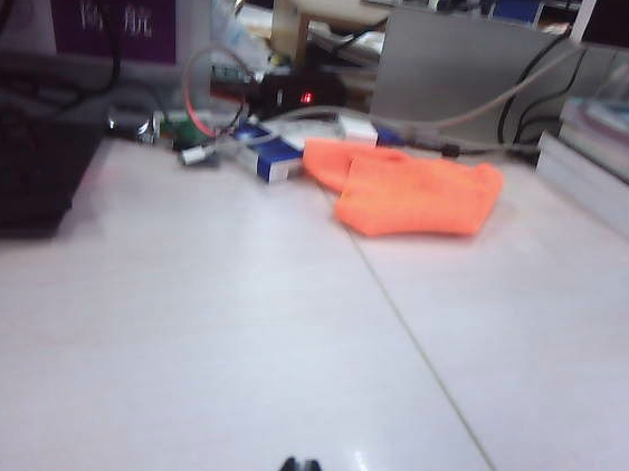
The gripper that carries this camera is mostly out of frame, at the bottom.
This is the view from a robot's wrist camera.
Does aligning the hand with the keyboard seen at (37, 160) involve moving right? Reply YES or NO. NO.
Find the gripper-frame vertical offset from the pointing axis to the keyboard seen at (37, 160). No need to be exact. Down 37 millimeters.
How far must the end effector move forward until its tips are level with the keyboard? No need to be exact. 305 millimeters.
